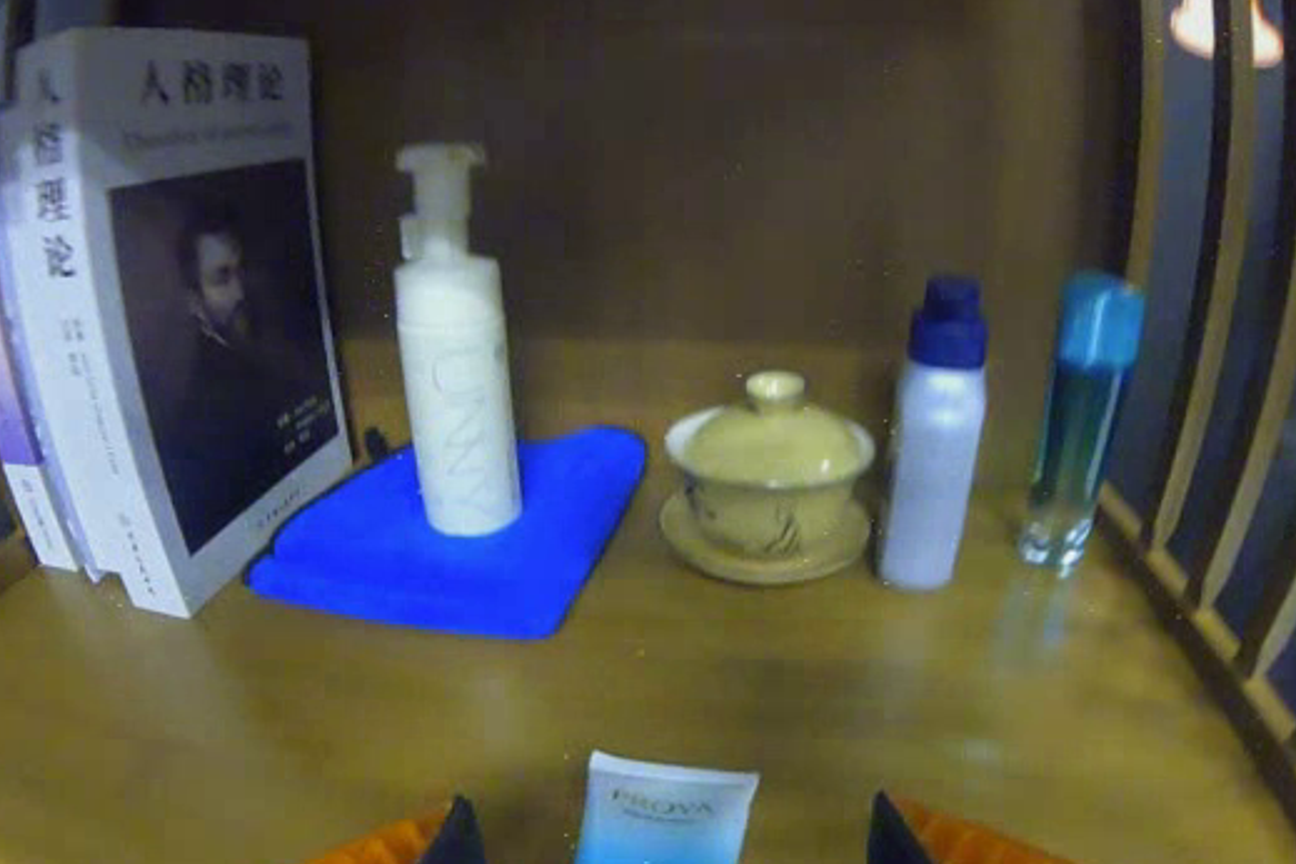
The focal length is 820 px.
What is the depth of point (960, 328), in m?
0.266
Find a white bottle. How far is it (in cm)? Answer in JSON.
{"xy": [950, 330], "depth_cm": 26.7}
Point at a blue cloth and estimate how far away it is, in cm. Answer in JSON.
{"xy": [360, 560], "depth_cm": 29.7}
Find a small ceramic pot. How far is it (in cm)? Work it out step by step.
Pixel: (772, 455)
Endpoints: (685, 475), (862, 475)
Apparent span = 862 - 685 = 177 px
Actual span: about 6.5 cm
Depth = focal length * actual span / apparent span = 820 * 6.5 / 177 = 30.1 cm
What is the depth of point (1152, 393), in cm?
32.7
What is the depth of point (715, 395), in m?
0.405
